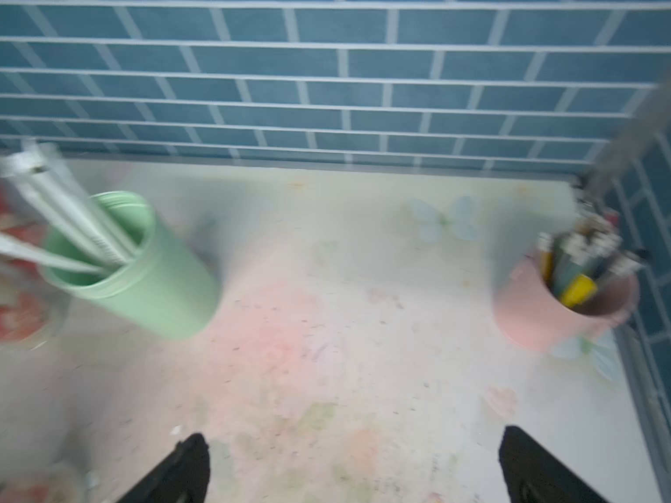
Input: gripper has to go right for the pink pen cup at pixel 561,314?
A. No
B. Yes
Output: B. Yes
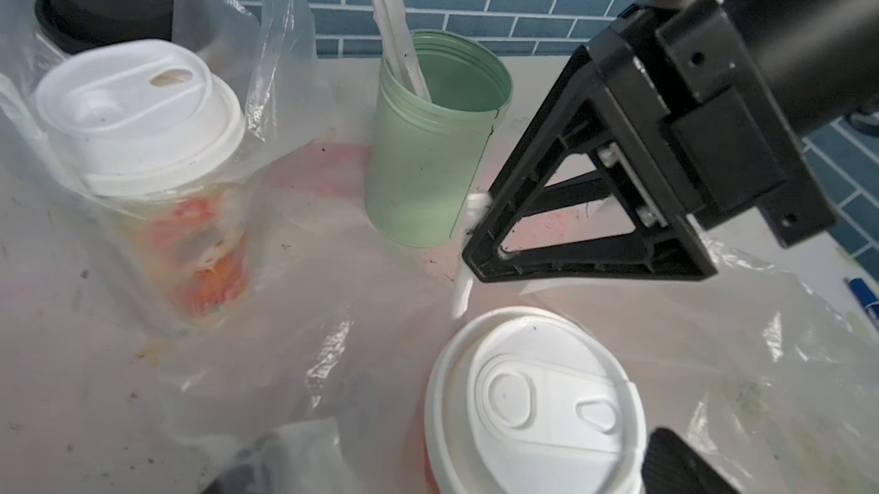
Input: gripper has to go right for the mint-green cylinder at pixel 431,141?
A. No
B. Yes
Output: A. No
